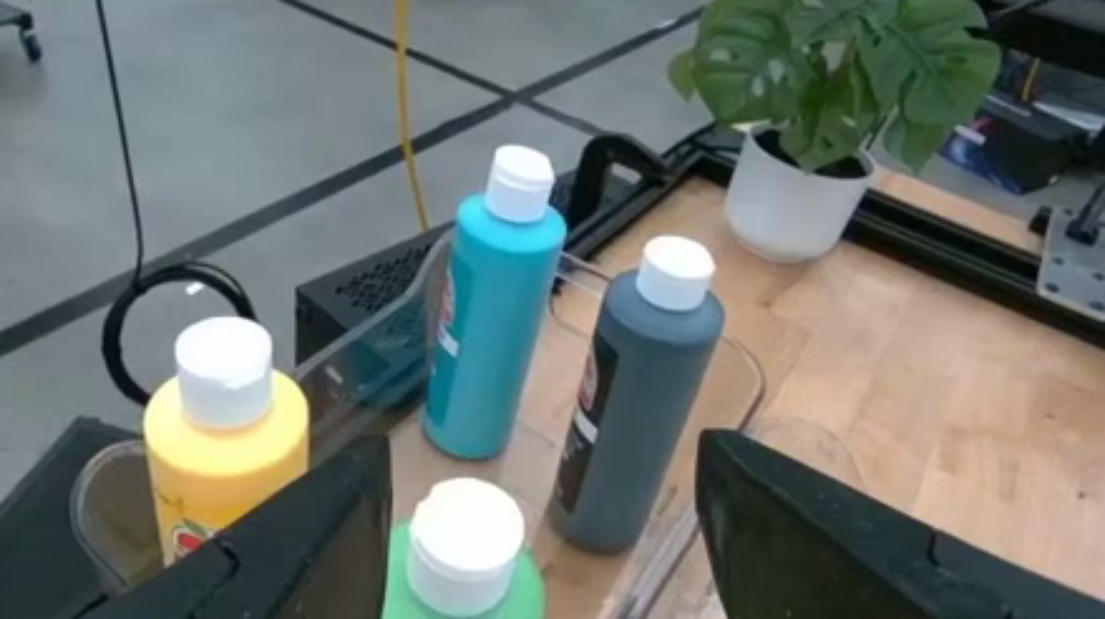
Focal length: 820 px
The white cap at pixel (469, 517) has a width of 2.6 centimeters.
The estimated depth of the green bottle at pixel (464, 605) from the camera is 20.1 centimeters.
